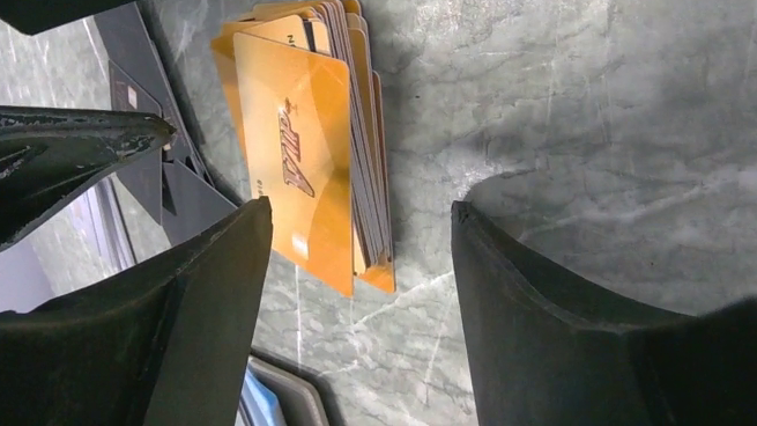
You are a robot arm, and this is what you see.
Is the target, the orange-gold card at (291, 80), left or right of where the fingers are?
Left.
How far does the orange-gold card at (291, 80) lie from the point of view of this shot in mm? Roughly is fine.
About 155 millimeters.
